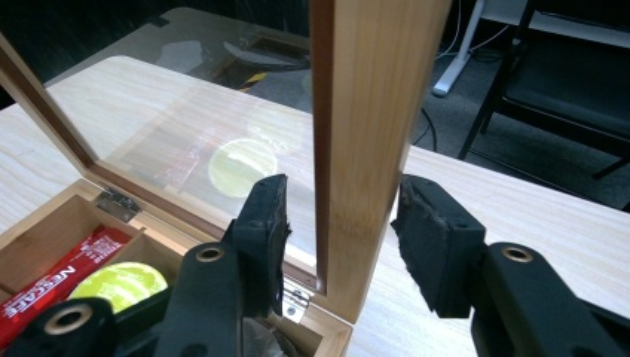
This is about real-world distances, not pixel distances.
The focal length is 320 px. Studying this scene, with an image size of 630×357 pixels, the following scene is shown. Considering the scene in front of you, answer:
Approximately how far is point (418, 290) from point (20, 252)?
0.290 meters

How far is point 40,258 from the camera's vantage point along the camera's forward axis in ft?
0.746

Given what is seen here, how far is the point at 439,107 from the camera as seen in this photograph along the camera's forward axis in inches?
59.23

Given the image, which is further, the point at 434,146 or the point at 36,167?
the point at 434,146

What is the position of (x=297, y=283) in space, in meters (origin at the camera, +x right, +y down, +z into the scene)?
(-0.009, 0.060, 0.184)

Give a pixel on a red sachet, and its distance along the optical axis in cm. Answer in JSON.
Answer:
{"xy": [54, 287], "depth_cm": 20.6}

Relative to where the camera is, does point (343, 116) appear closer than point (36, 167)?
Yes

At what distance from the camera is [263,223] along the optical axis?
72 millimetres

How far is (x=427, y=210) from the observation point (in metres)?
0.080

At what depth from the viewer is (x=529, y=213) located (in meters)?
0.318

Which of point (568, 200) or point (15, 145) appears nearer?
point (568, 200)

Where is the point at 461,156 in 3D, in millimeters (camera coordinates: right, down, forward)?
(482, -69, 1056)

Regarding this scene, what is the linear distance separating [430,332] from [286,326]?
0.122 m

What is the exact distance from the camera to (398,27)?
0.050 metres

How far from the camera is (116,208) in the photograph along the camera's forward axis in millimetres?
228

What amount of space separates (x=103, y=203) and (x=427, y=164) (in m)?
0.312

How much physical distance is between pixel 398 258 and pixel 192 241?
17.4 centimetres

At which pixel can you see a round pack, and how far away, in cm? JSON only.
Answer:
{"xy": [124, 284], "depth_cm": 18.9}

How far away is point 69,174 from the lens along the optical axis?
0.348 m
